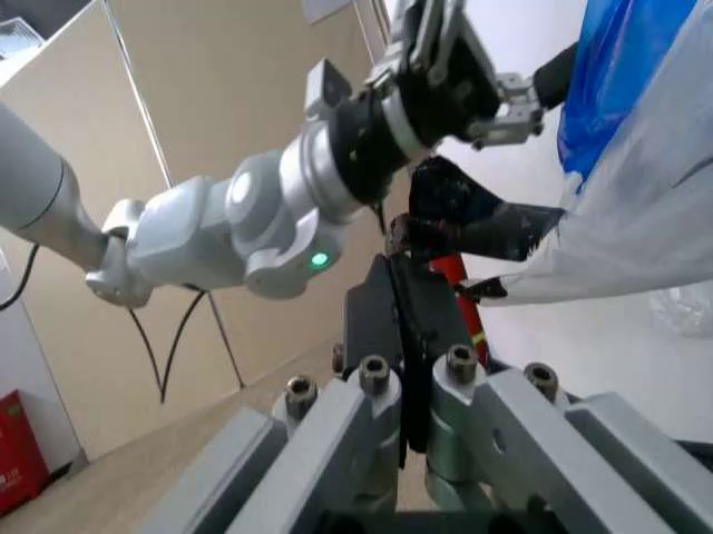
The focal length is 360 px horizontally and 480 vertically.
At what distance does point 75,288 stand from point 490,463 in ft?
9.259

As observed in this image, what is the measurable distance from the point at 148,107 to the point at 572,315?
2.264m

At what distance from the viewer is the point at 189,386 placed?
2352 millimetres

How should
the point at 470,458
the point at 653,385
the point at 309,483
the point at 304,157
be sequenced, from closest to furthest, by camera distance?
the point at 309,483
the point at 470,458
the point at 304,157
the point at 653,385

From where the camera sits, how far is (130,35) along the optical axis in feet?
6.634

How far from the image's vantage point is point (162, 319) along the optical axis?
2257mm

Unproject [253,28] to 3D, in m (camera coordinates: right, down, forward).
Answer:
(-0.572, -1.049, 2.064)

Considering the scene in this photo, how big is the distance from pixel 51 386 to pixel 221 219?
289.7 cm

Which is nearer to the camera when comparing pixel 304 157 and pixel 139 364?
pixel 304 157

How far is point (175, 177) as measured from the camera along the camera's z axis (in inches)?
83.42

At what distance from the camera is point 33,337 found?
2390 millimetres

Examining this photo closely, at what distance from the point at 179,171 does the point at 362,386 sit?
2.318 meters

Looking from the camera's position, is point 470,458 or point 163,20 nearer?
point 470,458

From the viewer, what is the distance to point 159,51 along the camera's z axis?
203.9 cm

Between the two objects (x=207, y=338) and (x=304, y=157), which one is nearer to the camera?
(x=304, y=157)

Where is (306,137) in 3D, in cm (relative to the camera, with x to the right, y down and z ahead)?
(-3.9, -8.5, 30.4)

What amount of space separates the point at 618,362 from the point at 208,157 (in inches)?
82.62

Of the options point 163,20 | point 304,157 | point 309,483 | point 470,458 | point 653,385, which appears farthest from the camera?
point 163,20

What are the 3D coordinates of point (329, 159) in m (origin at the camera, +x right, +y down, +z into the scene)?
(-0.019, -0.067, 0.289)

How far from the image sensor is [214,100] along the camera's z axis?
6.856ft

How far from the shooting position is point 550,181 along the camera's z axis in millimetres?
593

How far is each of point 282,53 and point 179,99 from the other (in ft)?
2.047

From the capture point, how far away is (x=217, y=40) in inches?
80.86
